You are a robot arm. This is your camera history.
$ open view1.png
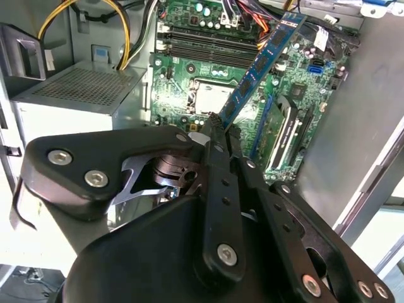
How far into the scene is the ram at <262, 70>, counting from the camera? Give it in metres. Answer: Roughly 0.157 m.
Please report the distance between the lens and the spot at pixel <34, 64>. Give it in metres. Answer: Looks like 0.192 m.
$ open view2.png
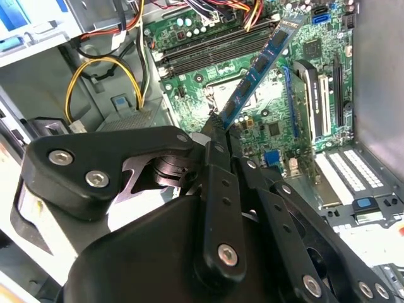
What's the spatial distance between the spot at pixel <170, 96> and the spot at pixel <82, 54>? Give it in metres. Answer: Estimated: 0.121 m.
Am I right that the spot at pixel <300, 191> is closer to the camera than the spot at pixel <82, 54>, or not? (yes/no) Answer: no
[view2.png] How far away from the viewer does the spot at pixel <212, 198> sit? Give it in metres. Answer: Looks like 0.083 m.
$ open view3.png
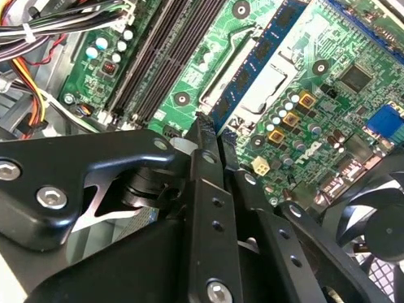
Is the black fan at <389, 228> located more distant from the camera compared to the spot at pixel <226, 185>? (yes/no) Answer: yes
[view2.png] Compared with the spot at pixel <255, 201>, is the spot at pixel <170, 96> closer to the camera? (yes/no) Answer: no
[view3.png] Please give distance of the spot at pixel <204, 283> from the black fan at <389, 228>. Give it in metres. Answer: I'd say 0.186 m.
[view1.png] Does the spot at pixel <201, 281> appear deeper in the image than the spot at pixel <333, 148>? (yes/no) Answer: no
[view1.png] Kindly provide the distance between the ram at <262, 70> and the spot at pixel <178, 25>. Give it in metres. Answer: It comes to 0.185 m.
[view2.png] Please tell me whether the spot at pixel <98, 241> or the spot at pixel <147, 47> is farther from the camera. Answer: Looks like the spot at pixel <147, 47>.
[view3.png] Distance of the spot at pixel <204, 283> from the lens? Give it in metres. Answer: About 0.063 m.
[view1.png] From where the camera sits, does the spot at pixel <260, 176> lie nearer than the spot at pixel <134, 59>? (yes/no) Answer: yes
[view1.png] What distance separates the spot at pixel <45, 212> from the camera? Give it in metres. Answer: Approximately 0.071 m.
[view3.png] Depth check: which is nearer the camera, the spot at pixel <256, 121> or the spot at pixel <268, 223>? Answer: The spot at pixel <268, 223>, by the look of it.
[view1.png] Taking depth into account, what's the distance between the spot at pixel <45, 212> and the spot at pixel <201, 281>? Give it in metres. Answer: About 0.048 m, straight-line.
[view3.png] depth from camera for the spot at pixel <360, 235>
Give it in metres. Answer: The depth is 0.228 m.
